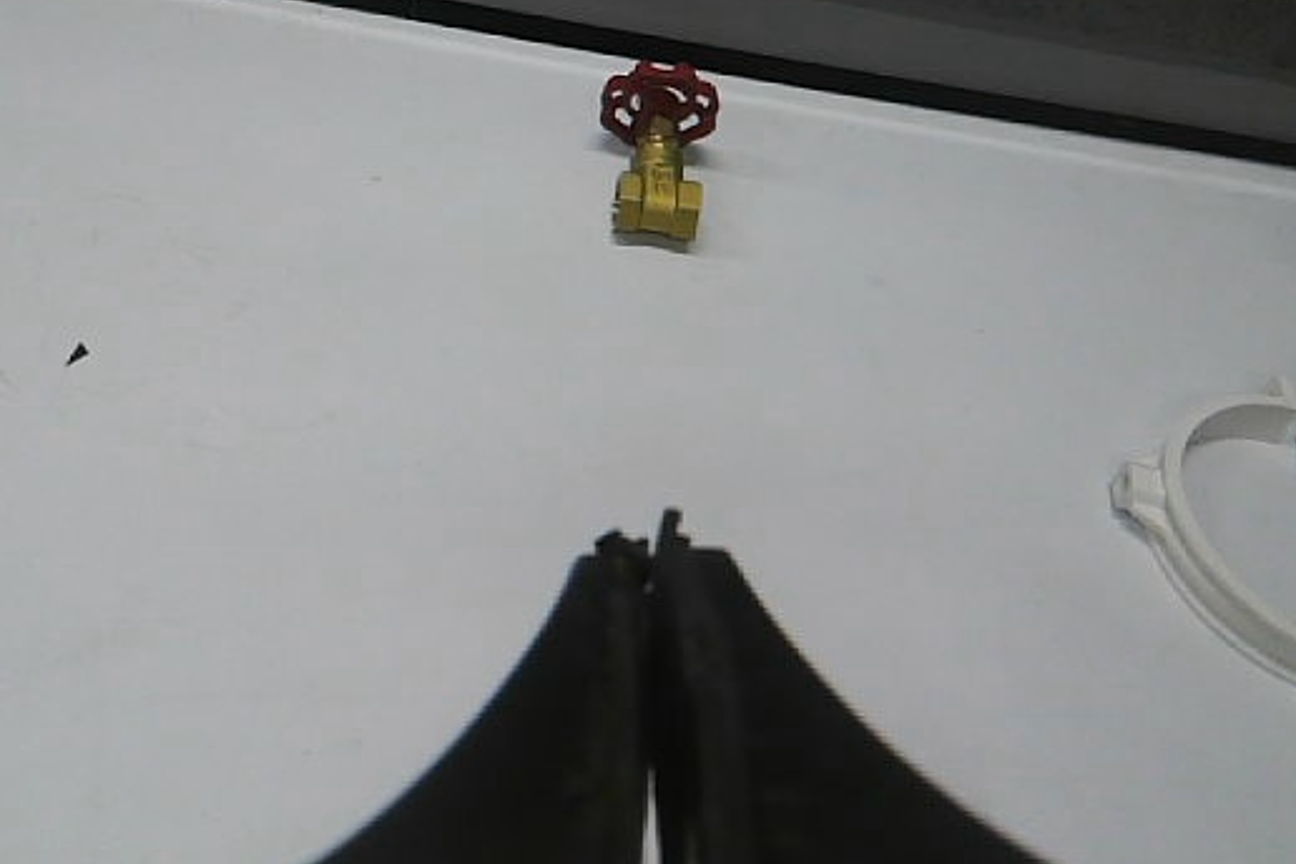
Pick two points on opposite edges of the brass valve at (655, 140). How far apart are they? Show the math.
True size ≈ 7.3 cm
Edge pixels: (643, 232), (665, 66)
Size in the image = √((665 − 643)² + (232 − 66)²) = 167 px
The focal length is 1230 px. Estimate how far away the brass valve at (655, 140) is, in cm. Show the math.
Distance from the camera = focal length × true size / size in the image = 1230 × 7.3 / 167 = 53.8 cm
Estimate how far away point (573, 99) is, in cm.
56.1
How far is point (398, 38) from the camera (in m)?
0.57
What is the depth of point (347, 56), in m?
0.55
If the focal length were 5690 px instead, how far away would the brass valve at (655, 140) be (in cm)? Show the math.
Distance from the camera = focal length × true size / size in the image = 5690 × 7.3 / 167 = 248.7 cm
